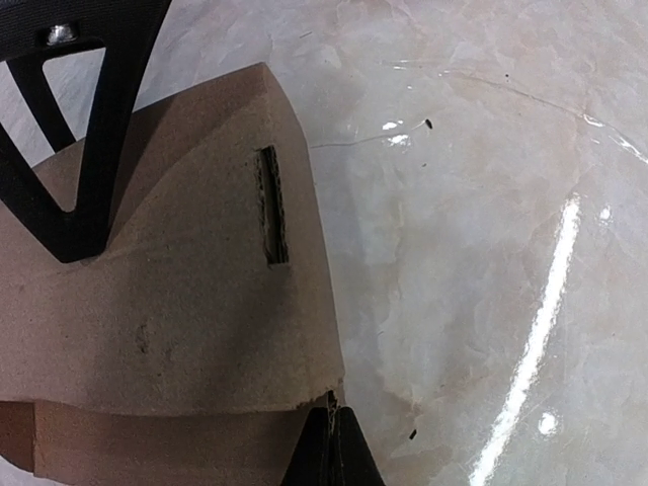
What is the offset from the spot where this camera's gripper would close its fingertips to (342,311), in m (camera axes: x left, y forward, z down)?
(-0.005, 0.031, -0.027)

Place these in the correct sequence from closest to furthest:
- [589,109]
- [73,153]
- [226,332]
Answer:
1. [226,332]
2. [73,153]
3. [589,109]

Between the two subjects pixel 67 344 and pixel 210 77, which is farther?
pixel 210 77

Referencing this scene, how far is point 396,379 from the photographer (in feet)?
0.38

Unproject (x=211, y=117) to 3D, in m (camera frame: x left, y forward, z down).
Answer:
(0.032, 0.094, -0.036)

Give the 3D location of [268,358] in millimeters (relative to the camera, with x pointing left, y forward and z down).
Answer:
(12, 75, 25)

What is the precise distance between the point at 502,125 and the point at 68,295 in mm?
169

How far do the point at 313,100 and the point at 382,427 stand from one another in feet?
0.44

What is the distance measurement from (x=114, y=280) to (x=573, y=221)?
0.516 ft

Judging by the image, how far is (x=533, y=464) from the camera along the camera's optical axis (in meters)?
0.10

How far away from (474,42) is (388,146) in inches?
2.95

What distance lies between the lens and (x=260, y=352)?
75mm

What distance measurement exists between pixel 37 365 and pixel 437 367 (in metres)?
0.14

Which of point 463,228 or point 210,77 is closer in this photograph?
point 463,228

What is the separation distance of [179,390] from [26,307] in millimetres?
67

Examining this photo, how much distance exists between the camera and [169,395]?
7.7cm

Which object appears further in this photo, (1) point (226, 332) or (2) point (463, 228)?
(2) point (463, 228)

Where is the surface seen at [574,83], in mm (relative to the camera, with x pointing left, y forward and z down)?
(-118, 128, -76)

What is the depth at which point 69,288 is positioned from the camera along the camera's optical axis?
0.287 feet

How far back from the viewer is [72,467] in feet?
0.38

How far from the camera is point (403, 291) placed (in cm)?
12.3

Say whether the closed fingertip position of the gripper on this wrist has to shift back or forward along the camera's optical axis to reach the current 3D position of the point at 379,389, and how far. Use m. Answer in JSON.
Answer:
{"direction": "forward", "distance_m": 0.022}

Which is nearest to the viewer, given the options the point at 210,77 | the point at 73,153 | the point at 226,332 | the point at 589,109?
the point at 226,332

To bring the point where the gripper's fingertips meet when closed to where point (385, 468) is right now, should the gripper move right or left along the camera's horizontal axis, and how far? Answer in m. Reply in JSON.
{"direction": "right", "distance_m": 0.020}

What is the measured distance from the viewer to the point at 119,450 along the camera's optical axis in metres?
0.12

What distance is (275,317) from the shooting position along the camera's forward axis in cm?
7.7

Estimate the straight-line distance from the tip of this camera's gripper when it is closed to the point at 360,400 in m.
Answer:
0.03
